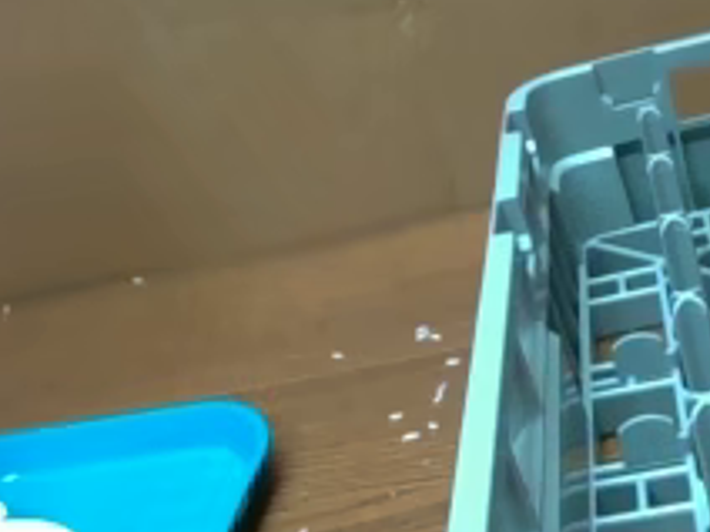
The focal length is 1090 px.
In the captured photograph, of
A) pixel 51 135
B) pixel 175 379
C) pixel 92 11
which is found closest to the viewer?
pixel 175 379

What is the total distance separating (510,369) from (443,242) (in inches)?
12.45

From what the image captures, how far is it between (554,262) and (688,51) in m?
0.122

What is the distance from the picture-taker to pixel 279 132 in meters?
0.657

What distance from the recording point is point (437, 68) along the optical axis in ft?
2.016

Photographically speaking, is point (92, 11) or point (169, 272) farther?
point (169, 272)

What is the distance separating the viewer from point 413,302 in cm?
56.9

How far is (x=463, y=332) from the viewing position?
1.711ft

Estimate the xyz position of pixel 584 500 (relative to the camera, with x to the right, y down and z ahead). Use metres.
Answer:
(0.077, 0.078, 0.358)

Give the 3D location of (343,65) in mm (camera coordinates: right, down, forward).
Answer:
(-4, -115, 627)

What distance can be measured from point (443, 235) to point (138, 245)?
207 mm

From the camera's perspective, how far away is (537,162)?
1.558 ft

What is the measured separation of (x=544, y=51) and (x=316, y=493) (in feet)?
0.926

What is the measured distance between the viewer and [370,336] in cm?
55.1

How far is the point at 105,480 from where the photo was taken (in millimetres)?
512

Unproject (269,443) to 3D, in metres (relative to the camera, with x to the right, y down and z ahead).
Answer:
(-0.033, 0.073, 0.465)

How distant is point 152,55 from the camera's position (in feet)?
2.139

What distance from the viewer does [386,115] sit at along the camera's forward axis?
636 mm

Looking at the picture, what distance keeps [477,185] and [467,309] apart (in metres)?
0.124

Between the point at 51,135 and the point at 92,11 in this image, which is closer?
the point at 92,11

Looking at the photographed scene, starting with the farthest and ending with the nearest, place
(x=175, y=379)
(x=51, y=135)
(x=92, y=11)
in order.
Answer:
(x=51, y=135) > (x=92, y=11) > (x=175, y=379)

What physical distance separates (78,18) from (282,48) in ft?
0.392
